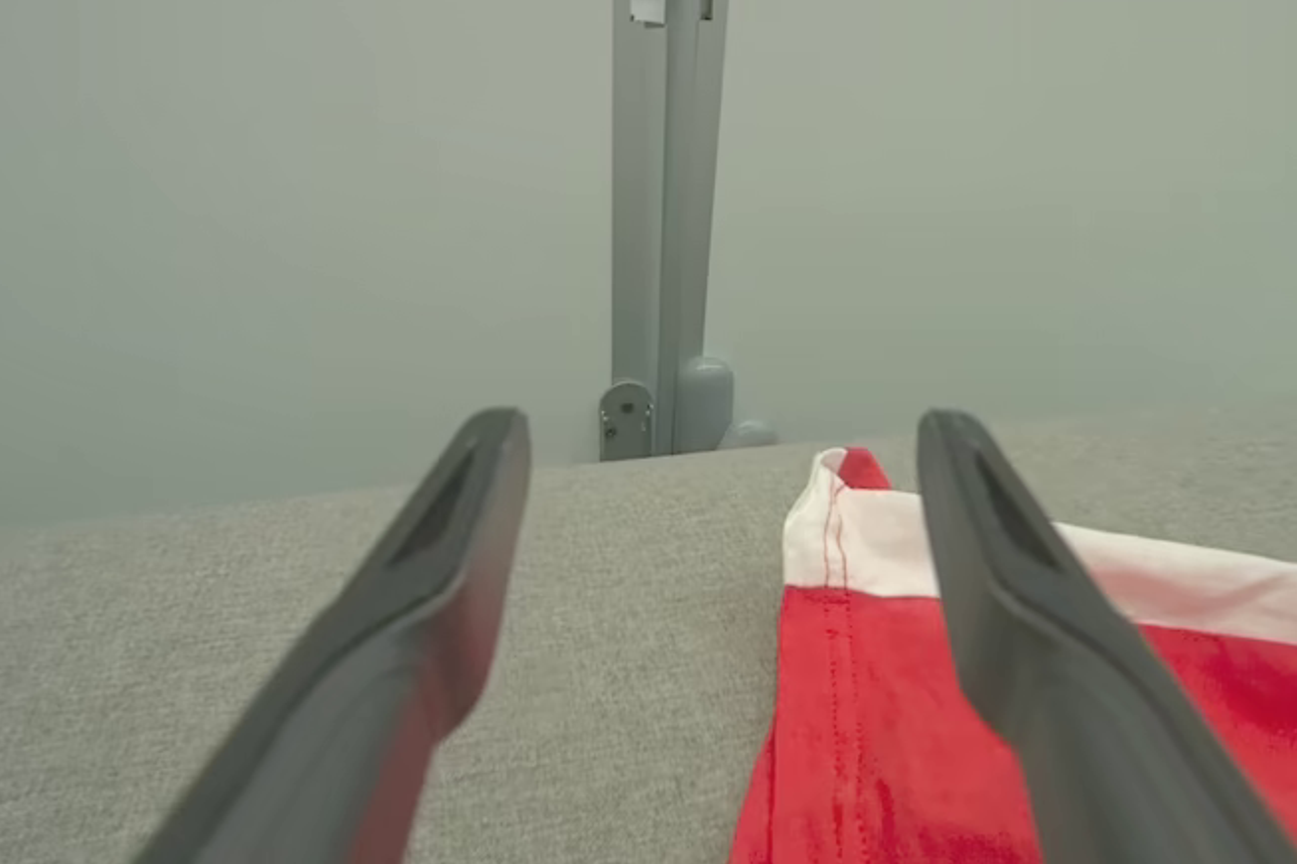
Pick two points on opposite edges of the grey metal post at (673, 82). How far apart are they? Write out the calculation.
Real size ≈ 6.9 cm
Opposite edges: (611, 81), (723, 83)
Apparent size = √((723 − 611)² + (83 − 81)²) = 112 px
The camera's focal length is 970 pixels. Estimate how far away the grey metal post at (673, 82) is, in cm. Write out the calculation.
Depth = focal length × real size ÷ apparent size = 970 × 6.9 ÷ 112 = 59.8 cm
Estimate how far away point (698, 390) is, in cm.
68.3
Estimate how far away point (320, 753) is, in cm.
6.7
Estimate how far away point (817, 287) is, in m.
0.677
